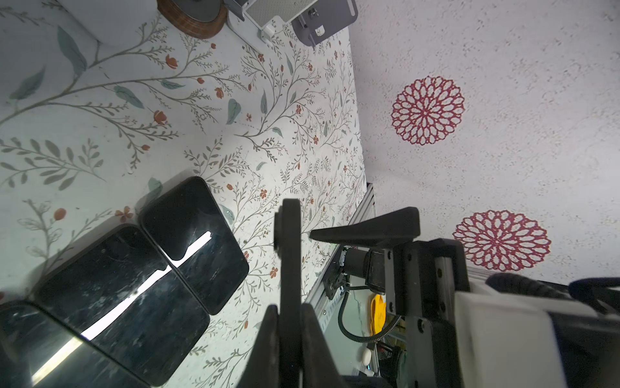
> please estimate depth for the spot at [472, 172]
The camera is 60.9 cm from the spot at [472, 172].
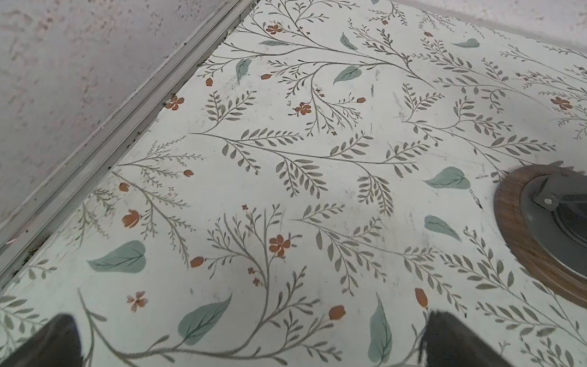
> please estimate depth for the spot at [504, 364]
The camera is 8.0 cm from the spot at [504, 364].
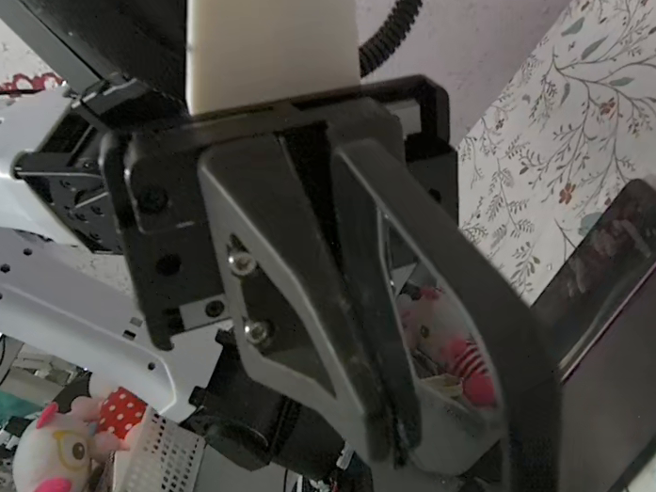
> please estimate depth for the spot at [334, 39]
The camera is 17.6 cm from the spot at [334, 39].
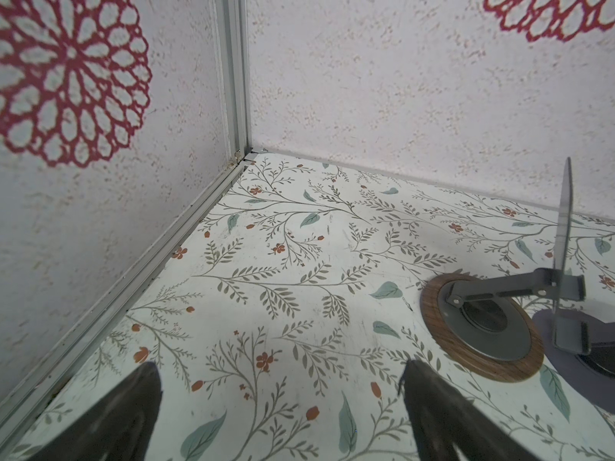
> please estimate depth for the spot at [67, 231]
The camera is 21.7 cm from the spot at [67, 231].
